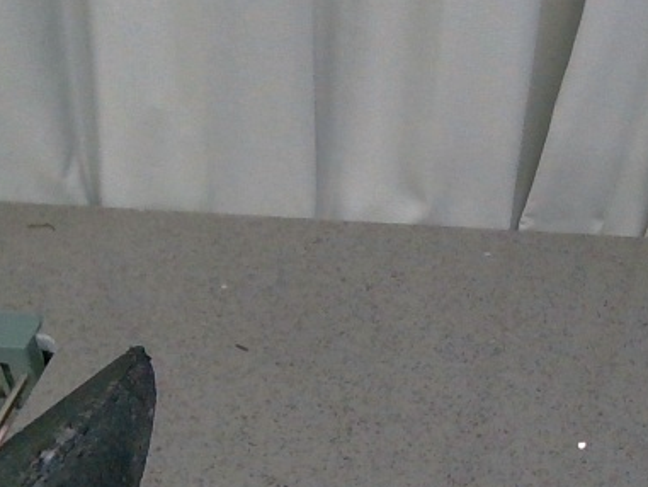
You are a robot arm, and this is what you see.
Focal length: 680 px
**Question:** hey which is further back, the surface at <301, 220> or the surface at <291, 475>
**Answer:** surface at <301, 220>

**Question:** Estimate the camera's range to the surface at <101, 215>. Report lengths in centimeters.
**Answer:** 65

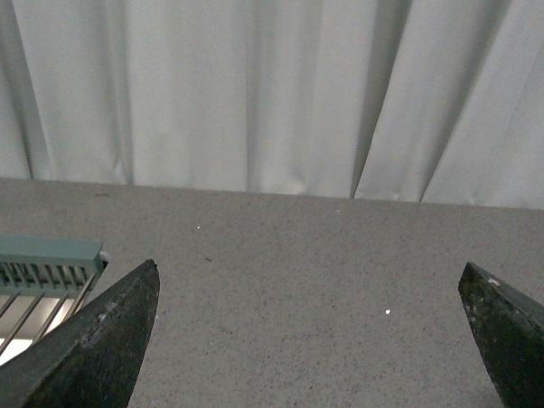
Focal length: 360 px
**Question:** hey which is further back, the surface at <297, 195> or the surface at <301, 330>
**Answer:** surface at <297, 195>

**Question:** Estimate the camera's range to the surface at <470, 68>. Report lengths in centimeters.
**Answer:** 53

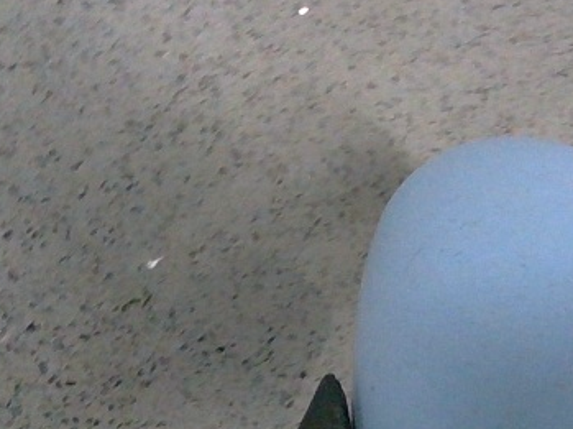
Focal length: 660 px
**Question:** Estimate the camera's range to the surface at <84, 110>. Report lengths in centimeters.
**Answer:** 19

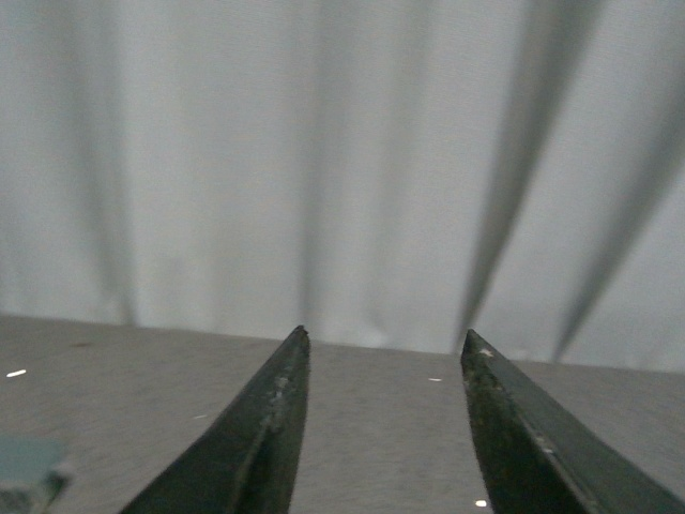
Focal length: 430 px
**Question:** Estimate the camera's range to the surface at <477, 319>. Report lengths in centimeters.
**Answer:** 50

